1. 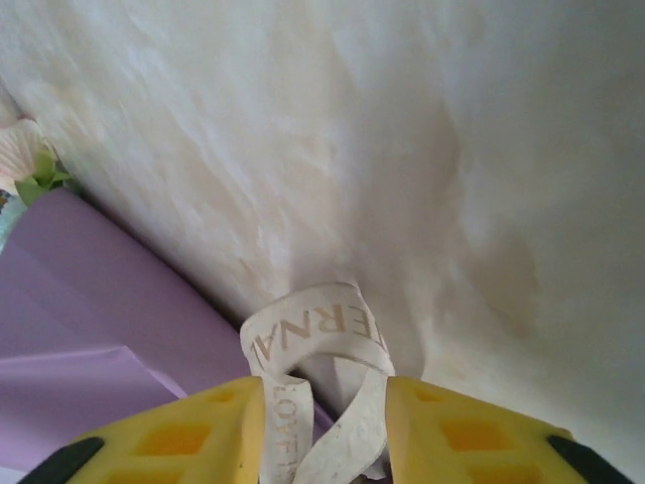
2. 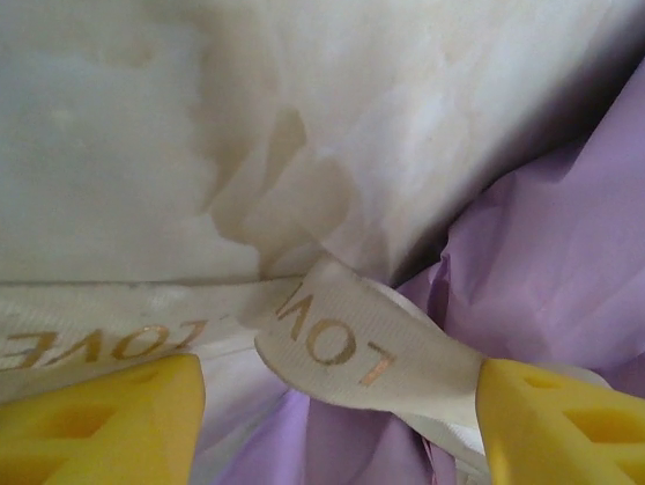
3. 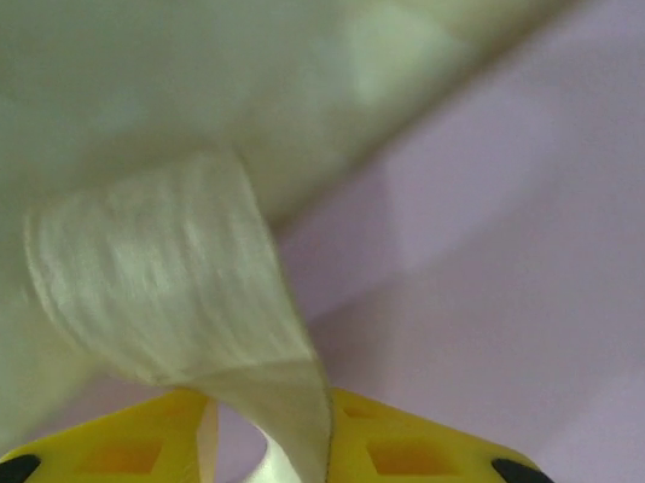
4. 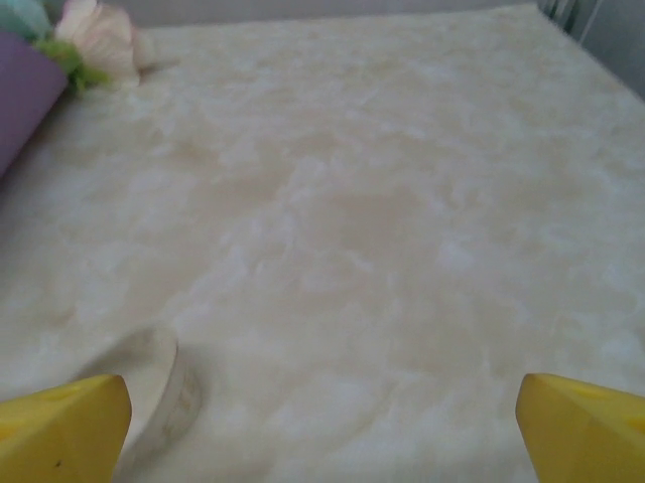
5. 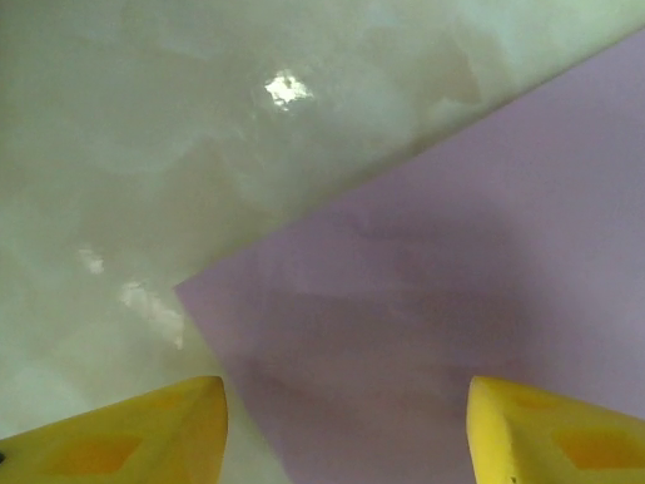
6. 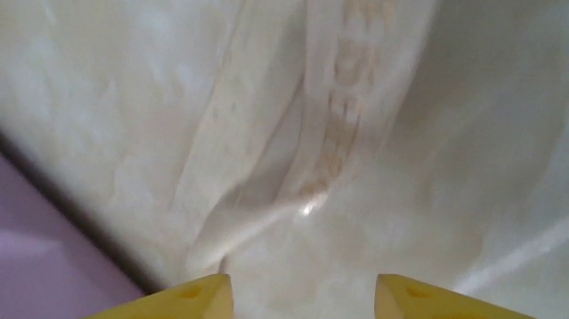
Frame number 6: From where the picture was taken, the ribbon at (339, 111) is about 10.9 centimetres away.
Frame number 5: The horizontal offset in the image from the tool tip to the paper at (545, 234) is 3.8 centimetres to the right.
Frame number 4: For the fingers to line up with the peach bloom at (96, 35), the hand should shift 17.6 centimetres to the left.
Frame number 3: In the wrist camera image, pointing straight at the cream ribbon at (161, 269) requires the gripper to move up.
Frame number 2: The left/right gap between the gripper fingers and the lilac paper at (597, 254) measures 6.5 centimetres to the right.
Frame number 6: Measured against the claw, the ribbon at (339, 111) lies right.
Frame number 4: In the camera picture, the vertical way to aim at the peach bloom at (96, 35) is up.
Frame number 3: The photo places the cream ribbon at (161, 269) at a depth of 6.6 centimetres.
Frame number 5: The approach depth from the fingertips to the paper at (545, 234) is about 1.6 centimetres.
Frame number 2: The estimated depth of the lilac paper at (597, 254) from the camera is 11.4 centimetres.
